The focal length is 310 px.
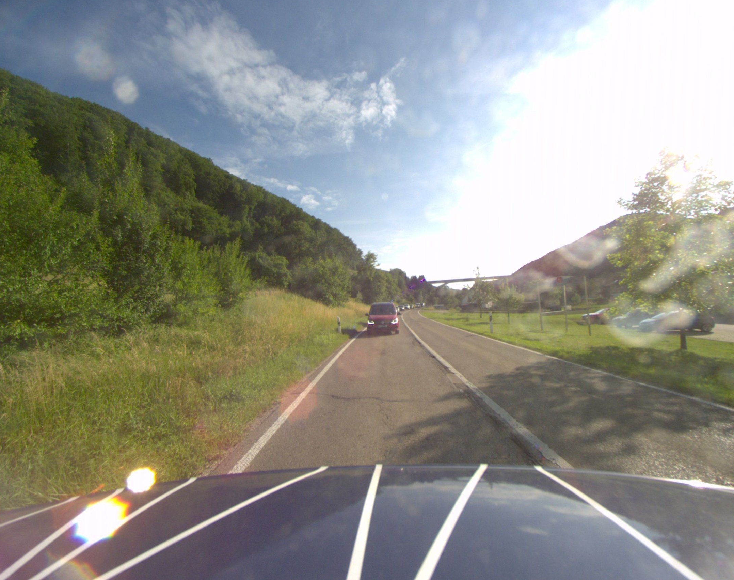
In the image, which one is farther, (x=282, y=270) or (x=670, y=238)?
(x=282, y=270)

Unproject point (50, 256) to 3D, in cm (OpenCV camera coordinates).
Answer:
(-627, -64, 649)

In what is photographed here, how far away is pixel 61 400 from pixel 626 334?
27.9 m

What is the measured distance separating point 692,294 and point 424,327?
13640mm

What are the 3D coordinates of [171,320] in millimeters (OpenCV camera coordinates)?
(-6720, 1081, 10958)

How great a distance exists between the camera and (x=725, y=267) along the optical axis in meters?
11.1

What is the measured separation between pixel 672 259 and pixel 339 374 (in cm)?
1236

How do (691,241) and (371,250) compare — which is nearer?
(691,241)

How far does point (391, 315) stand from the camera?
57.1 feet

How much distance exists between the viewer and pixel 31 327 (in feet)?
21.4

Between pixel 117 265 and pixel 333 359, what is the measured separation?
21.2 ft

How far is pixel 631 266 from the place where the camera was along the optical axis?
11.7 m

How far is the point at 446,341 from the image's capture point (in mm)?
13364

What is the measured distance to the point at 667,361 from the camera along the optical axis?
8745mm

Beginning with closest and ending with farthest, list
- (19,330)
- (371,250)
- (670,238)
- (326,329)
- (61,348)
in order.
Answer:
(19,330), (61,348), (670,238), (326,329), (371,250)

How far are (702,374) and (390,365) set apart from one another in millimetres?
7691

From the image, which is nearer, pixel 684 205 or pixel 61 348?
pixel 61 348

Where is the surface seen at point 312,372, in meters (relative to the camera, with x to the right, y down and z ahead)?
(-1.38, 2.14, 7.94)

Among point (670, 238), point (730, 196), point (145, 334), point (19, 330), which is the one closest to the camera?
point (19, 330)

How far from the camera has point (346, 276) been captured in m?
38.1

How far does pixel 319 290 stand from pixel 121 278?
26.0 m

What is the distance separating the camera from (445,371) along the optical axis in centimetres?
746

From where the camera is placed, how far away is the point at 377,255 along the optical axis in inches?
3139
